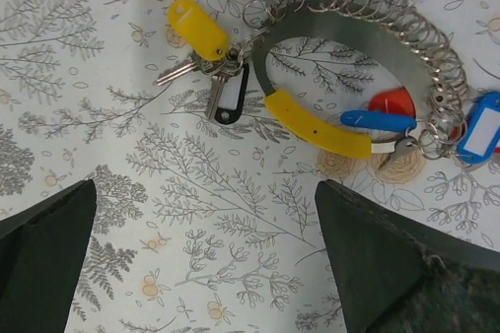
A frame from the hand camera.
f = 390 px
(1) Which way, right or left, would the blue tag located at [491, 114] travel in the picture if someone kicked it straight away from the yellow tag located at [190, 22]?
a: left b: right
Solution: b
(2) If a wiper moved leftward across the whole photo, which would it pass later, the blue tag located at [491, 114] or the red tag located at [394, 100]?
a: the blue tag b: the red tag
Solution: b
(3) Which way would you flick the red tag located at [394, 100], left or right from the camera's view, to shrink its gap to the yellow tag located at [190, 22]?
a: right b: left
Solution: b
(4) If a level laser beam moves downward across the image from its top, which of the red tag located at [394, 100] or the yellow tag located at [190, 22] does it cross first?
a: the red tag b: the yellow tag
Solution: b
